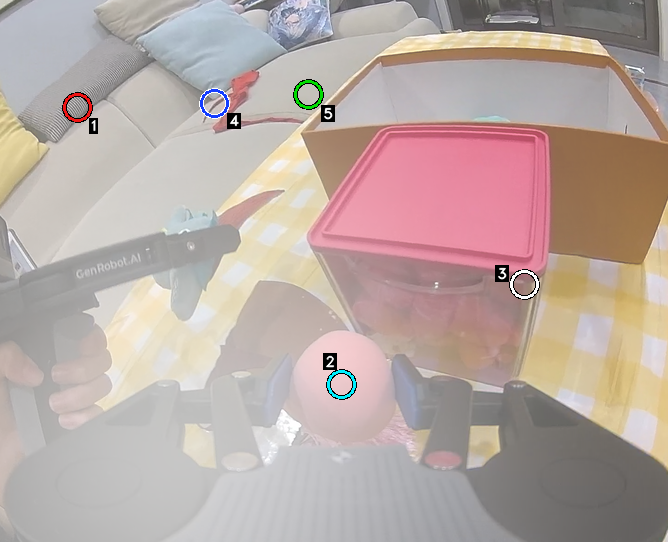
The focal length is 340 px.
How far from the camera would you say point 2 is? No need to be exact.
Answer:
0.11 m
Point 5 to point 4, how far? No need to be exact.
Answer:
0.34 m
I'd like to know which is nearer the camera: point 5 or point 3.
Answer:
Point 3
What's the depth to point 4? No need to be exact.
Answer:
0.88 m
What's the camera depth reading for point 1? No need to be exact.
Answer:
0.79 m
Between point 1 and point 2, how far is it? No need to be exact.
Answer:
1.21 m
